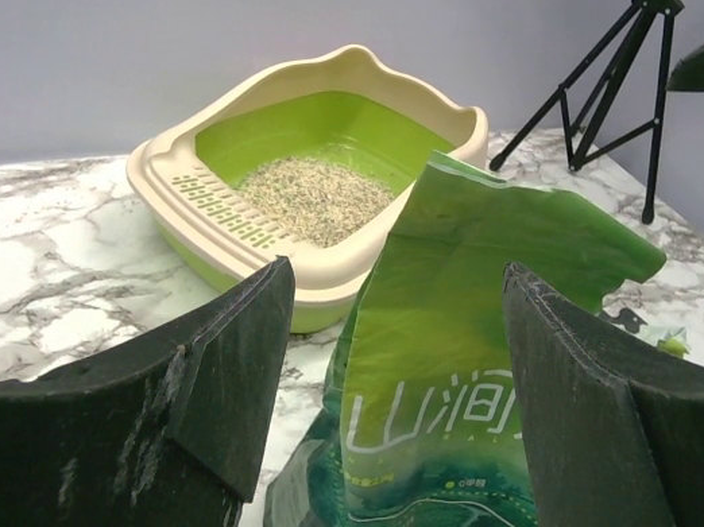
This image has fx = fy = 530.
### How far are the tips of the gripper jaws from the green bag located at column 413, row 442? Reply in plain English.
Straight-line range from the fingertips to the green bag: 0.147 metres.

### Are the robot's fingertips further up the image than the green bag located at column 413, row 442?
Yes.

